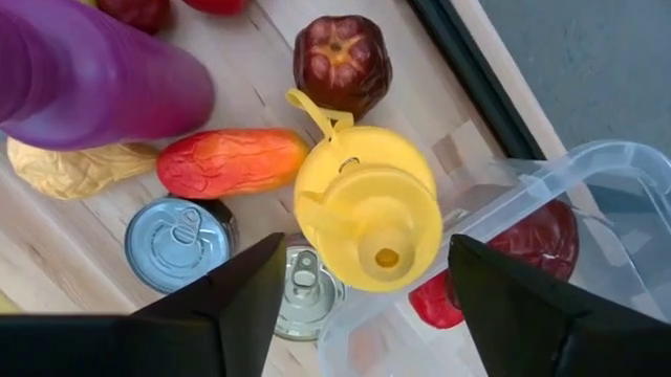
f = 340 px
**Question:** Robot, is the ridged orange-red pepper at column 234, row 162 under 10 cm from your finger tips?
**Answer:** no

